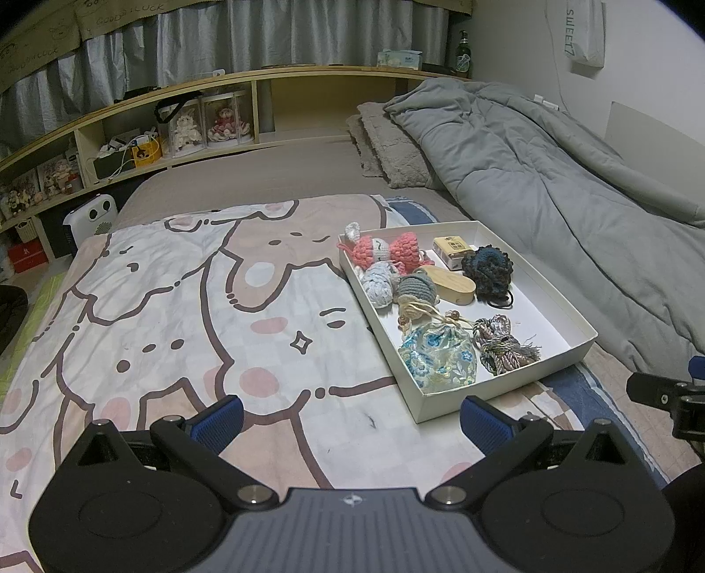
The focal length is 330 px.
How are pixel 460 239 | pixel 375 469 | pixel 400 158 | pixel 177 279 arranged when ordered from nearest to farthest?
pixel 375 469 → pixel 177 279 → pixel 460 239 → pixel 400 158

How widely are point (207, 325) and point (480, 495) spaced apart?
0.404 meters

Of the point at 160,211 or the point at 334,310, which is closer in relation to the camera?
the point at 334,310

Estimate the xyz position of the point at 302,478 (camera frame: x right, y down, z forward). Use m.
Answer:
(-0.043, 0.138, 0.263)

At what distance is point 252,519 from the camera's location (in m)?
0.052

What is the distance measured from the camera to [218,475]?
6.5 cm

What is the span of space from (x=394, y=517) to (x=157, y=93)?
1.240 m

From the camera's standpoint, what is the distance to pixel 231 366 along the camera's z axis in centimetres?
35.3

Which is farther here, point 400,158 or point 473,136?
point 400,158

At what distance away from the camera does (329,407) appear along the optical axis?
0.323 m

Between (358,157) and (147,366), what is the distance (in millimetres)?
897

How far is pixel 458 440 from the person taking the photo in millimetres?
293

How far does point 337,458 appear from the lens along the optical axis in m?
0.280

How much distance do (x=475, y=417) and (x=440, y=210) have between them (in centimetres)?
69.8

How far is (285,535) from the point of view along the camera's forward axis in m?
0.049

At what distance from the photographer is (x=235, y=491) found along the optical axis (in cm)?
6.0

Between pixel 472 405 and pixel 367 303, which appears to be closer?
pixel 472 405

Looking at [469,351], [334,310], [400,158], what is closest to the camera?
[469,351]

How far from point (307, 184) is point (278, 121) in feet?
2.135

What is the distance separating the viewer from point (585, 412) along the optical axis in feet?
0.999

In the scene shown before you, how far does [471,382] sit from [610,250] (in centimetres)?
35.9

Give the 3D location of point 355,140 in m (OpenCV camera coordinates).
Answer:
(0.017, -0.627, 1.022)

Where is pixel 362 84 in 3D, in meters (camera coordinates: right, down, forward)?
(0.051, -1.013, 1.139)
